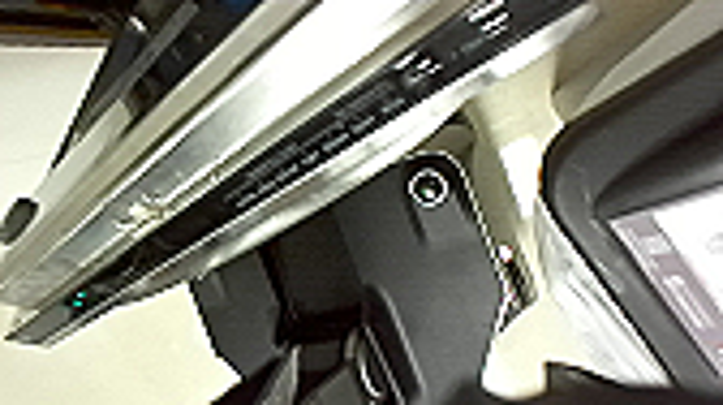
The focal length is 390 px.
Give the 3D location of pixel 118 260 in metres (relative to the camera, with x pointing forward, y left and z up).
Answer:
(0.316, 0.197, -0.047)

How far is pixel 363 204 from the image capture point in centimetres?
62.5

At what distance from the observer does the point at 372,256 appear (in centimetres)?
63.6

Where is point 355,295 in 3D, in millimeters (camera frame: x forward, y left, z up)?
(698, 10, -166)

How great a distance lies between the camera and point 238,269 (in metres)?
0.77

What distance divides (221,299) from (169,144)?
0.66 meters

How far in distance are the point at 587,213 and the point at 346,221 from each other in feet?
1.40

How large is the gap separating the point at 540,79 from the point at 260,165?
0.68 m

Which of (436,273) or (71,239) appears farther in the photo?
(436,273)

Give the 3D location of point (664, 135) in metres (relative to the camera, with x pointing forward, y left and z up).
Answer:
(0.232, -0.182, 0.040)

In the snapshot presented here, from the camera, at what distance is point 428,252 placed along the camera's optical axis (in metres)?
0.60

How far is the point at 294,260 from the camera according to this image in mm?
749

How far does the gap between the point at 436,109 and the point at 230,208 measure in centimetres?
15.4

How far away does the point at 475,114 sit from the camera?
2.546 feet

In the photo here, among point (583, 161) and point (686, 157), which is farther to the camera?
point (583, 161)

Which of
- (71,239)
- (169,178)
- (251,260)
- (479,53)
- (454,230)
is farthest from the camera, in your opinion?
(251,260)

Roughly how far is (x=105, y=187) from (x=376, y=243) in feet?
1.43

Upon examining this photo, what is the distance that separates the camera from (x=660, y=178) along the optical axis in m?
0.22

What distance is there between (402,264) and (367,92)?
1.468 ft

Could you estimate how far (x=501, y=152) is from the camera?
78.2 cm

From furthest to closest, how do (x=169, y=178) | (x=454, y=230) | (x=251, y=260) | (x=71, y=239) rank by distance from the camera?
1. (x=251, y=260)
2. (x=454, y=230)
3. (x=71, y=239)
4. (x=169, y=178)

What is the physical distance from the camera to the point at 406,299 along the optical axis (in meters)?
0.63

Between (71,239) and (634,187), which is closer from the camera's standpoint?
(634,187)
